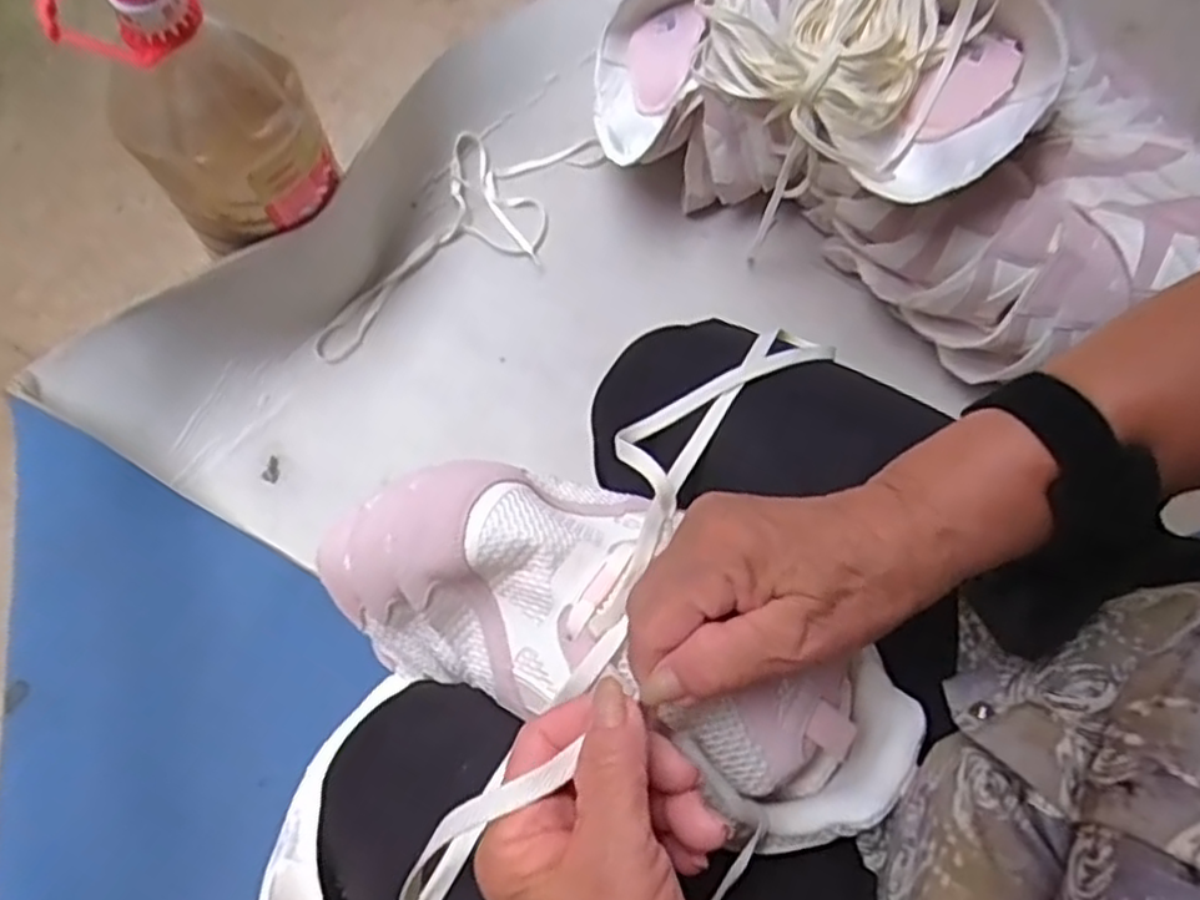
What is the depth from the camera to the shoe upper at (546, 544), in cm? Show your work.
Opposite edges: (354, 509), (907, 786)
True size across the view ≈ 26.3 cm
Size in the image = sqrt((907 - 354)^2 + (786 - 509)^2) = 618 px
Focal length ≈ 830 px
Distance from the camera = focal length * true size / size in the image = 830 * 26.3 / 618 = 35.3 cm
